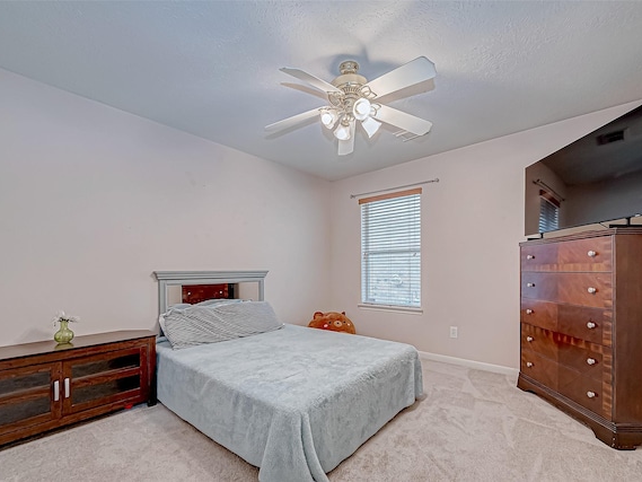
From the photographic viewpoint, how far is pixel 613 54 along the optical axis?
1.89m

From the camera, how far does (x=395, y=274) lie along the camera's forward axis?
161 inches

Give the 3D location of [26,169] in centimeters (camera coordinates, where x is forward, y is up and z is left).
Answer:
(231, 51, 209)

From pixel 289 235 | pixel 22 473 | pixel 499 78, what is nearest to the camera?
pixel 22 473

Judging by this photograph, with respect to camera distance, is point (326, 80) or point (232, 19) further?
point (326, 80)

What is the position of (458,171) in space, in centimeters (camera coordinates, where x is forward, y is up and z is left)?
(350, 79, -156)

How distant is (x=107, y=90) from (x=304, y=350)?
2.48 metres

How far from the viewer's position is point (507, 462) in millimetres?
1728

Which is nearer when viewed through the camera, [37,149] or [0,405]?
[0,405]

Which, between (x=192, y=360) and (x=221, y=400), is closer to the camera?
(x=221, y=400)

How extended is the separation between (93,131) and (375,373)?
286 cm

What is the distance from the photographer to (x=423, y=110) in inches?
104

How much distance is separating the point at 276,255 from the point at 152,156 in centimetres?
176

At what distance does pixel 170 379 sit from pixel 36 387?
2.45 feet

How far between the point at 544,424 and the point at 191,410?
2375 millimetres

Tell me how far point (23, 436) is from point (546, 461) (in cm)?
305

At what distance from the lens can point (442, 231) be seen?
11.9 ft

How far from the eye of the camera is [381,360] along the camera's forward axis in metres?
2.20

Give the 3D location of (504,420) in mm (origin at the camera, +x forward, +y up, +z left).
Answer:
(2180, -1261, -1298)

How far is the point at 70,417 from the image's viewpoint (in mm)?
2107

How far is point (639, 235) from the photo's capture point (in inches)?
74.8

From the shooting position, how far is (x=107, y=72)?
2209mm

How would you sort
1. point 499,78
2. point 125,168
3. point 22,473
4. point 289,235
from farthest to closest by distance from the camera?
point 289,235 → point 125,168 → point 499,78 → point 22,473
